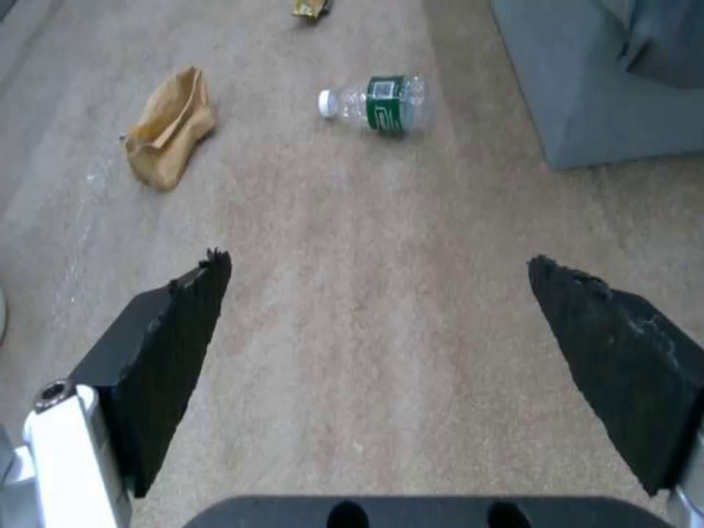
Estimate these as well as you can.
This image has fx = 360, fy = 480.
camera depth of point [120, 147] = 661 mm
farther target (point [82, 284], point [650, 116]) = Point [82, 284]
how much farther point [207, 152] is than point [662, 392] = 541 mm
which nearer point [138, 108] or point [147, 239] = Point [147, 239]
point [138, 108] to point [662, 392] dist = 844 mm
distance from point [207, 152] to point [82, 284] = 244 mm
